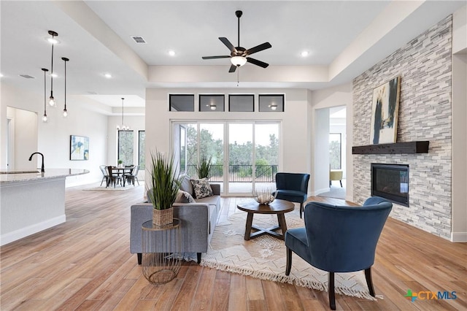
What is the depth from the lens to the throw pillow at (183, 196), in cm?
275.2
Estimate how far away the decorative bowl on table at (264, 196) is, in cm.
337.9
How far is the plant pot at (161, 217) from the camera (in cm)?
225.0
